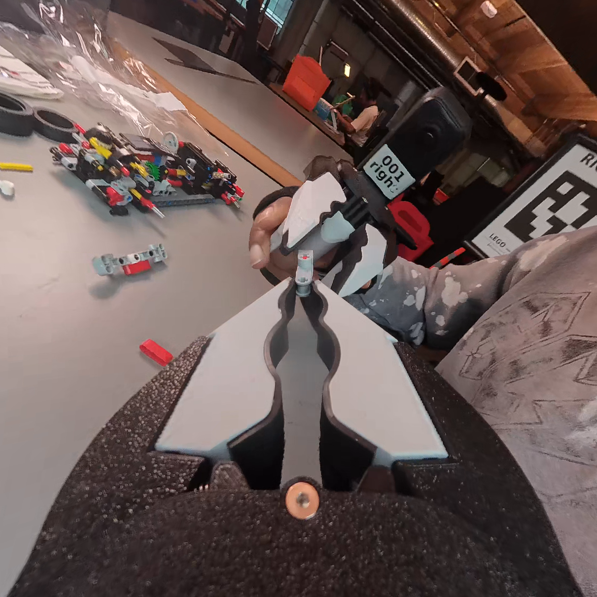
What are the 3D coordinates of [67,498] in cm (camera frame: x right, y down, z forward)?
(-4.5, 3.9, 5.5)

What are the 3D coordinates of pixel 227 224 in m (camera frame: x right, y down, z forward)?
(-0.100, -0.103, 0.419)

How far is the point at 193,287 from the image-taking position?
29.2cm

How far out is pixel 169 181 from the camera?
0.392 m

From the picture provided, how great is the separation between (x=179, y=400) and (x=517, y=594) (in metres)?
0.073

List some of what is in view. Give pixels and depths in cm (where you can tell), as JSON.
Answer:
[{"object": "yellow axle", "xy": [16, 166], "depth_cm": 26.7}, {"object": "small grey Lego connector", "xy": [303, 270], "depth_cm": 14.0}, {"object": "part-built Lego chassis", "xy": [147, 169]}, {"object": "grey-and-red subassembly", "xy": [130, 262], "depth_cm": 25.3}]

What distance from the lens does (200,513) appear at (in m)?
0.048

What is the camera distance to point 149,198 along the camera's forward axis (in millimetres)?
321

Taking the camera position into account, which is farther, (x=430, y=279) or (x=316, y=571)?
(x=430, y=279)

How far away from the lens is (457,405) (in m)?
0.072

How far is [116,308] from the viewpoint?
0.748 feet

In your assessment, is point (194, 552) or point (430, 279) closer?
point (194, 552)

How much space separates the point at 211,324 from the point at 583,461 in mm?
286

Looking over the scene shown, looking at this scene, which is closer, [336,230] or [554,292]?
[336,230]

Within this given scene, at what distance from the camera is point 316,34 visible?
16.698 feet

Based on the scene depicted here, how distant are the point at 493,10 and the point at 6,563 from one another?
6.669m

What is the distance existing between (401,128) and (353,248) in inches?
4.07

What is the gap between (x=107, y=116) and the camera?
43.3 centimetres
